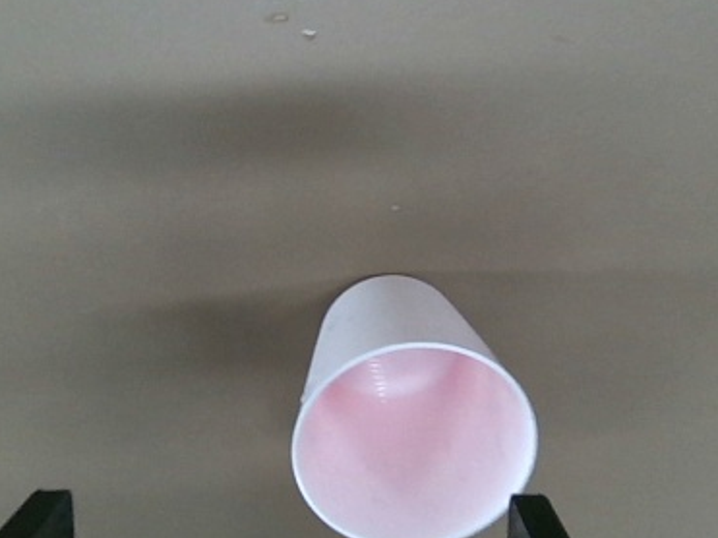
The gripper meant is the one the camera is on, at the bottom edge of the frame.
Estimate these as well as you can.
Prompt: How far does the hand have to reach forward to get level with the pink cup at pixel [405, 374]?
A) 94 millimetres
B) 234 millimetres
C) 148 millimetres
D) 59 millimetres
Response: C

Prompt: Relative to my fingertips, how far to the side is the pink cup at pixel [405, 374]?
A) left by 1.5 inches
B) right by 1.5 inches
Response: B

